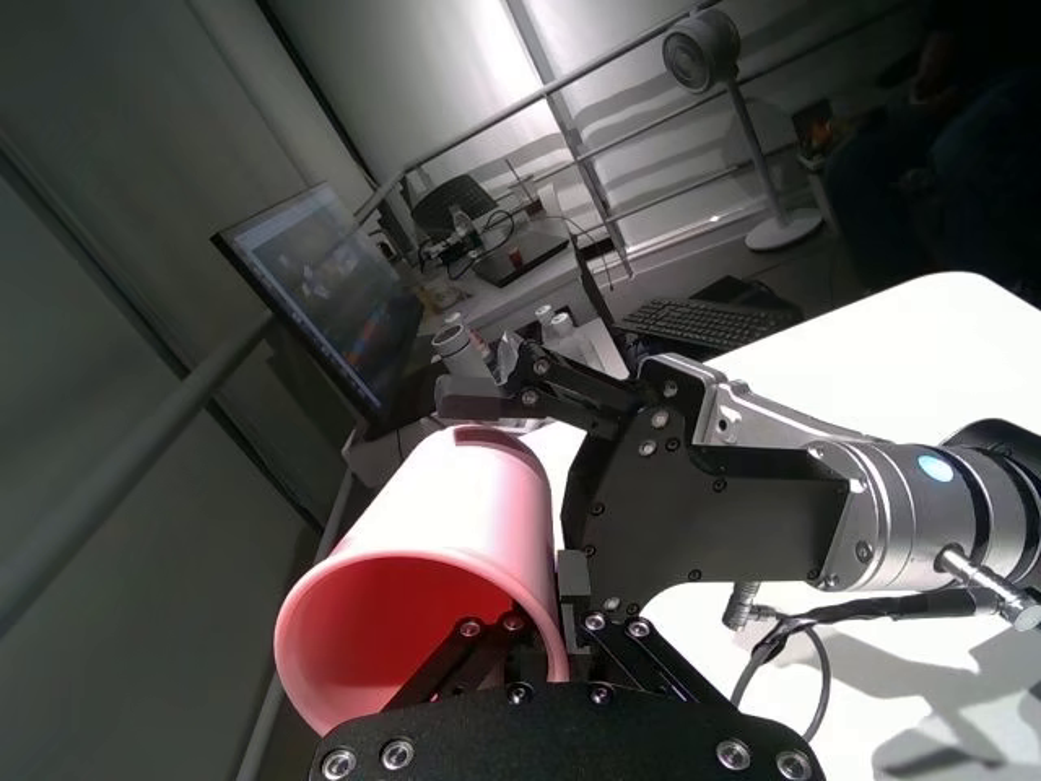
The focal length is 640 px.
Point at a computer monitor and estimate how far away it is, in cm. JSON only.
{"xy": [301, 253], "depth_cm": 107.7}
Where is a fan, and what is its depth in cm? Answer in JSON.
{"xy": [703, 41], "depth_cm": 223.2}
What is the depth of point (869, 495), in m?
0.216
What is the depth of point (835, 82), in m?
2.674
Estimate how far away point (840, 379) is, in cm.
60.5
